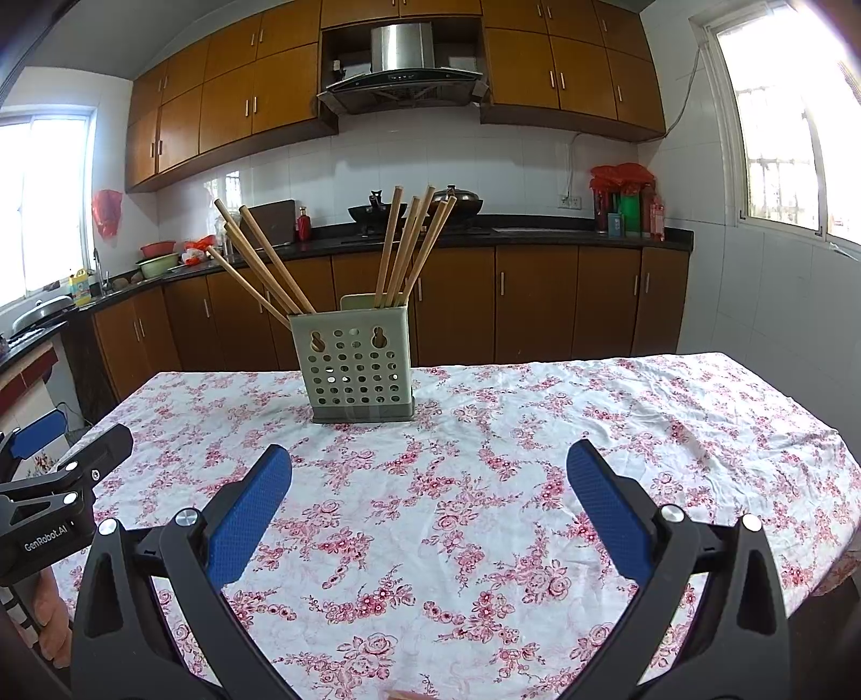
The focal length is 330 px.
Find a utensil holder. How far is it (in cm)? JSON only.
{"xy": [354, 351], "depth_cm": 34.8}
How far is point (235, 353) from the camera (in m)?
1.598
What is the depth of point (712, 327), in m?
1.231
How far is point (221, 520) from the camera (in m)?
0.067
